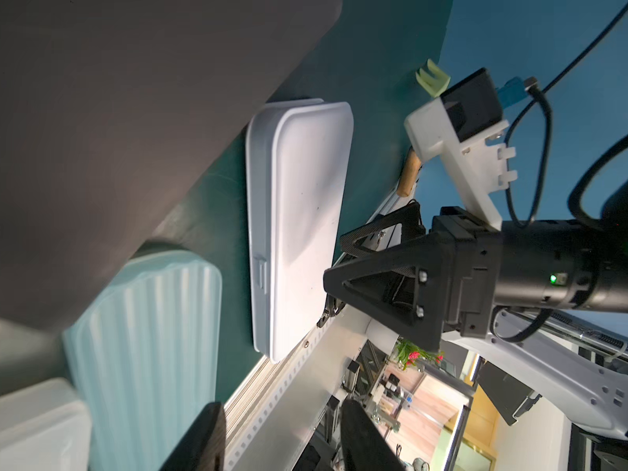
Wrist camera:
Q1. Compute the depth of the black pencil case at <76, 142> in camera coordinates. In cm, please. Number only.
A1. 6.9

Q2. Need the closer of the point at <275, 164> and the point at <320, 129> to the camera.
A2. point at <275, 164>

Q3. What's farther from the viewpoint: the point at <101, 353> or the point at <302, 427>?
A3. point at <302, 427>

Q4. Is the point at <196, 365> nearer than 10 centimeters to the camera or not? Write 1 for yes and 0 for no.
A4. 0

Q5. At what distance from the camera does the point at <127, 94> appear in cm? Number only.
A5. 7.6

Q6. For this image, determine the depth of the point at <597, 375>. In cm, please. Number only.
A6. 33.0

